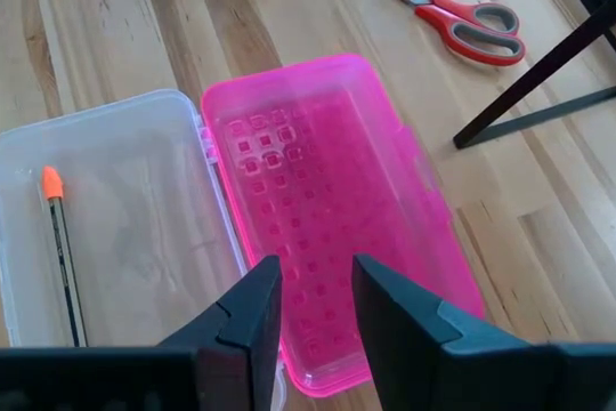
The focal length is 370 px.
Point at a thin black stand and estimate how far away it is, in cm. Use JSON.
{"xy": [551, 62], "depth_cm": 20.5}
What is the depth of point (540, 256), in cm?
28.6
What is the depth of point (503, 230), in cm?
28.9
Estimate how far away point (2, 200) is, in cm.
23.1
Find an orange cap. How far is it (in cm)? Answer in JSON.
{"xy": [53, 186], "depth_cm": 25.5}
